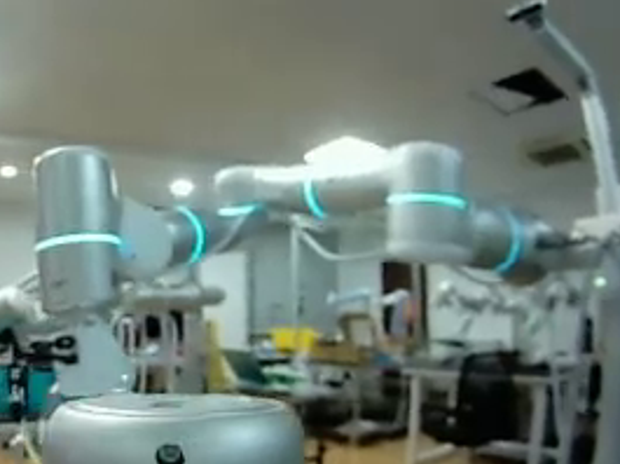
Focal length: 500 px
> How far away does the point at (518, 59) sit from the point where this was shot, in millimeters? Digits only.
2849
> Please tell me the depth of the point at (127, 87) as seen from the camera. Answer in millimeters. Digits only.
3080
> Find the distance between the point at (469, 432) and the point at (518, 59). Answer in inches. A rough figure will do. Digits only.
89
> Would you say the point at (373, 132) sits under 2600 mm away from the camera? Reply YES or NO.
NO.
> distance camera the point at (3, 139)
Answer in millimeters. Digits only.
3361
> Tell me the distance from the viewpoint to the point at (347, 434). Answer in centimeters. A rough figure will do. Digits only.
417
